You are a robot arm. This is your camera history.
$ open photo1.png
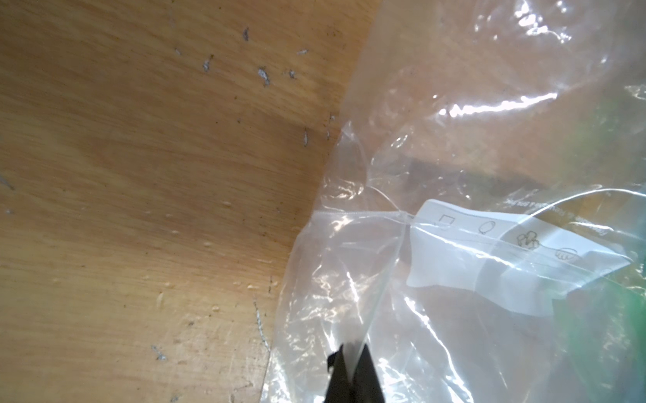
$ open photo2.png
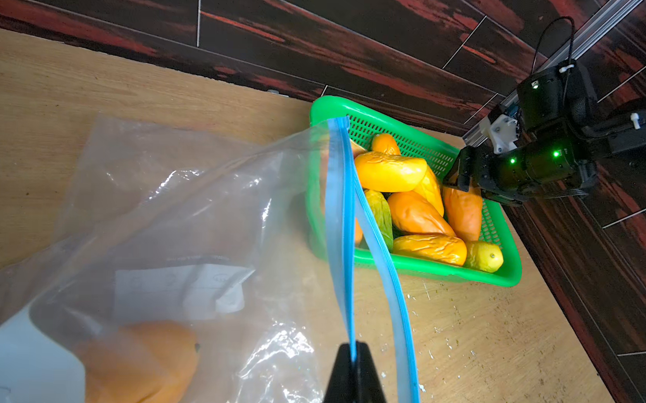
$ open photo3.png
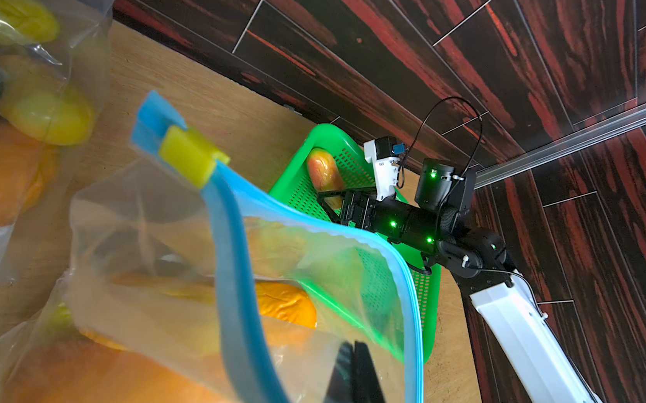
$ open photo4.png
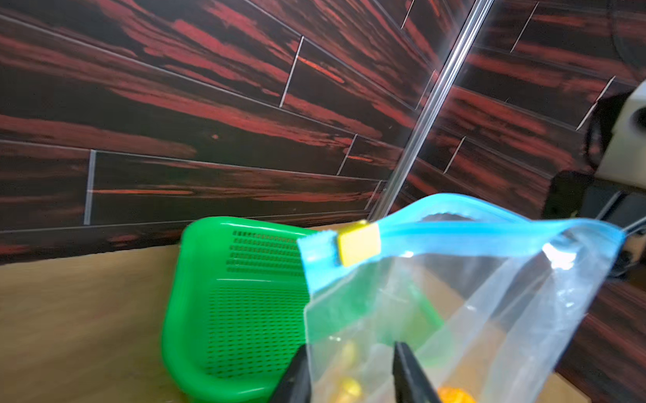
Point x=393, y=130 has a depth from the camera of 75.7 centimeters.
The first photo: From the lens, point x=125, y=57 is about 12.2 centimeters away.
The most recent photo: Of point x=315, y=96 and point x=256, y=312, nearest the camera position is point x=256, y=312.
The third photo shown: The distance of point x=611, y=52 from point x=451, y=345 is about 65.8 centimeters.
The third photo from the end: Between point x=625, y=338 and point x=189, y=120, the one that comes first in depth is point x=189, y=120.
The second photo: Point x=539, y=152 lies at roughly 28.1 centimeters from the camera.
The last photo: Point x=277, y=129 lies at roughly 49.2 centimeters from the camera.
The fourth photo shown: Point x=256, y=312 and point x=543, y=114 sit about 77.1 centimeters from each other.
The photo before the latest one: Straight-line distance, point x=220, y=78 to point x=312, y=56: 15.9 centimeters.
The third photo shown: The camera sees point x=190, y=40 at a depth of 40.2 centimeters.
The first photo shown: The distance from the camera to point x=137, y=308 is 12.9 centimeters.
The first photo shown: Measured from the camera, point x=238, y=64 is 12.8 centimeters away.
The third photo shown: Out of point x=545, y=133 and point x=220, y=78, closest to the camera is point x=220, y=78.
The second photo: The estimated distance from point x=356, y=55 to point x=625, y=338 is 76.1 centimeters.
